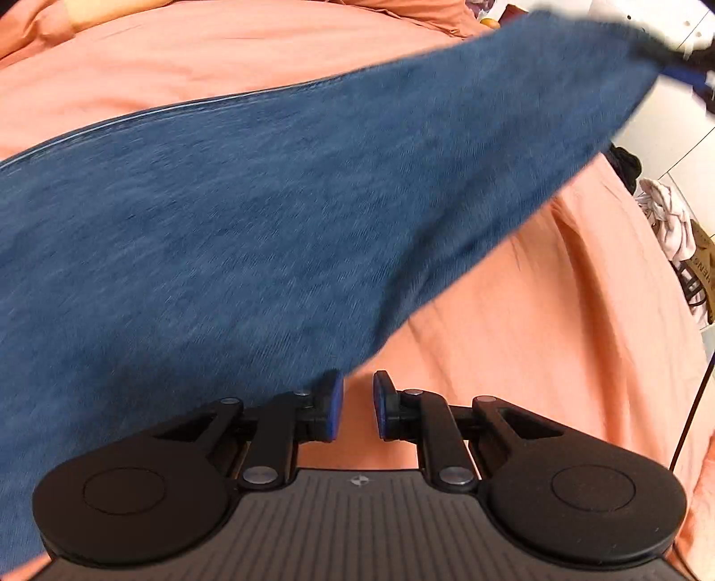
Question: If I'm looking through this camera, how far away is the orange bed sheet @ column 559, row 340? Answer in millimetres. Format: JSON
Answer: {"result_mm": 208}

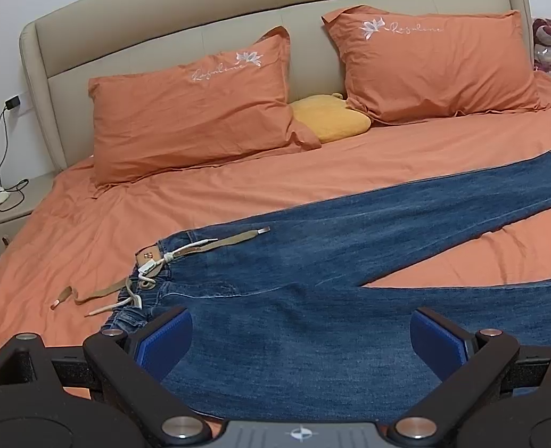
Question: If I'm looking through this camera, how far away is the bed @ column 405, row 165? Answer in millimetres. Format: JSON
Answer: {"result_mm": 821}

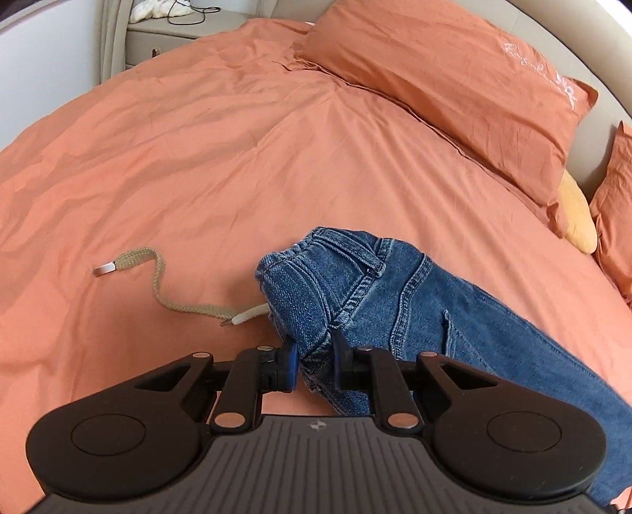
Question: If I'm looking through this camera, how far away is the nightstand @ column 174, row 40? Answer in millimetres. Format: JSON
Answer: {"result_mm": 551}

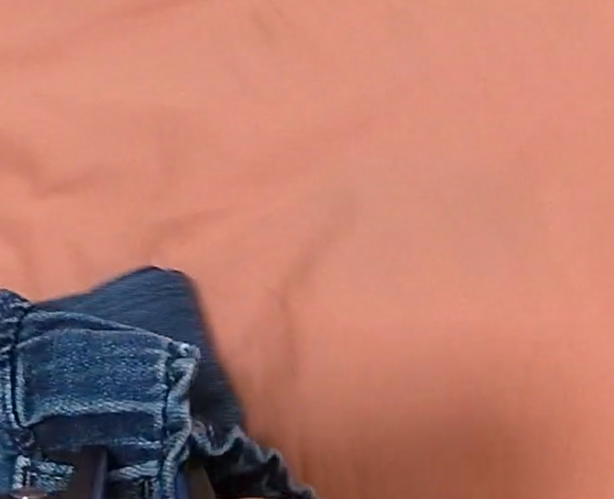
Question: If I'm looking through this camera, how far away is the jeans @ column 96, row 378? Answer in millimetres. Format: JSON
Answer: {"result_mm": 128}

